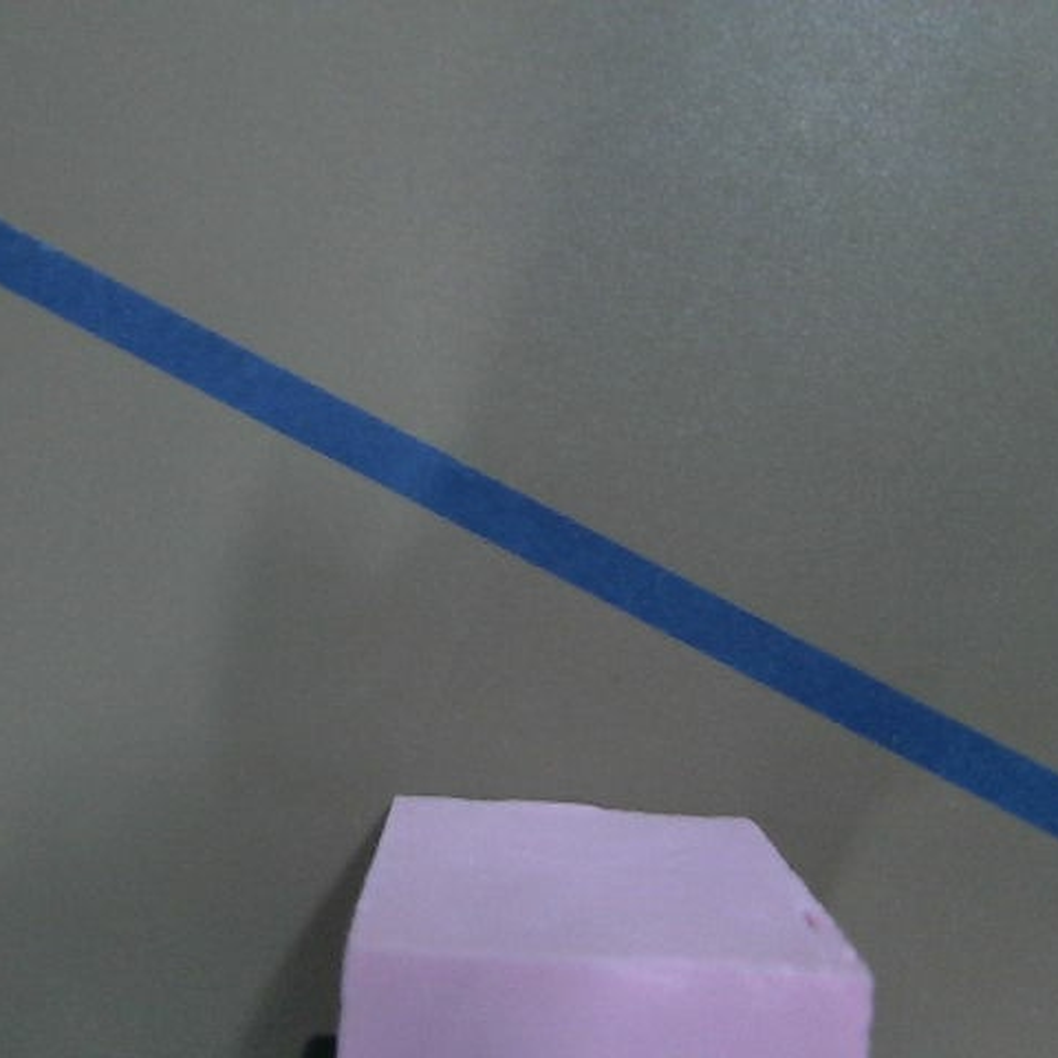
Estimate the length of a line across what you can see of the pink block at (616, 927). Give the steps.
True span ≈ 6.1 cm
Edges: (353, 927), (836, 927)
Span in the image = 836 - 353 = 483 px
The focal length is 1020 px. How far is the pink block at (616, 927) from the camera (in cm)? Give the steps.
Distance from the camera = focal length · true span / span in the image = 1020 · 6.1 / 483 = 12.9 cm
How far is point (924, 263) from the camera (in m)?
0.173
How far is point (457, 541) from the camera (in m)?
0.177
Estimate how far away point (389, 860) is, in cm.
14.6
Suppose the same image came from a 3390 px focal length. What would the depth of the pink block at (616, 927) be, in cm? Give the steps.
Distance from the camera = focal length · true span / span in the image = 3390 · 6.1 / 483 = 42.8 cm
